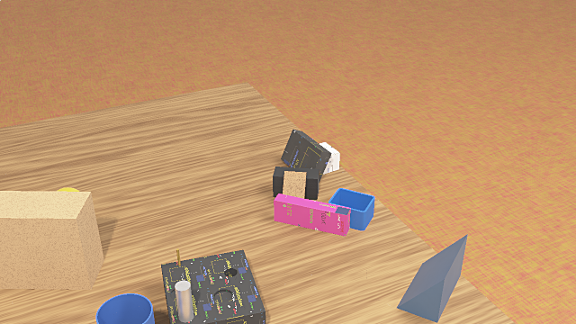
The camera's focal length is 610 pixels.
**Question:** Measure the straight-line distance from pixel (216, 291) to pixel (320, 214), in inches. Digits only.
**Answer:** 11

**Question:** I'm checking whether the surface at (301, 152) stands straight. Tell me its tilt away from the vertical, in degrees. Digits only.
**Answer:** 26

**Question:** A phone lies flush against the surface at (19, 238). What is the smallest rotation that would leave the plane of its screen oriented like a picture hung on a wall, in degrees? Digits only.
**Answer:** 0

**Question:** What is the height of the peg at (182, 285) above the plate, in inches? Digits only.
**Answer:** 2

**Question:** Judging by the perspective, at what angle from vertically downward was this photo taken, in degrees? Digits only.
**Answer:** 60

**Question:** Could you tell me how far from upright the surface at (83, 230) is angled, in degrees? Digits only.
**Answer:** 1

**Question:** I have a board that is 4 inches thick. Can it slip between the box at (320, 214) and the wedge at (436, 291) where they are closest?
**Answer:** yes

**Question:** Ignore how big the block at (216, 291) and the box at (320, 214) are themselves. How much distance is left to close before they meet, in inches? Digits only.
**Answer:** 6

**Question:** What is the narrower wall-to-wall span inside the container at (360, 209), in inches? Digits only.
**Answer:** 2

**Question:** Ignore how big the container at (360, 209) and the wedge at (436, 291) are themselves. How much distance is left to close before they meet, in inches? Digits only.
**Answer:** 5

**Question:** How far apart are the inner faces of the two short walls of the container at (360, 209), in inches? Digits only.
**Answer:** 3

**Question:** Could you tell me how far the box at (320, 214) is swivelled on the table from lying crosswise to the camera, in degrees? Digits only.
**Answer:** 20

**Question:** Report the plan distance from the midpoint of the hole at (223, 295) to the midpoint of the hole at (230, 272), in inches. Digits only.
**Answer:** 2

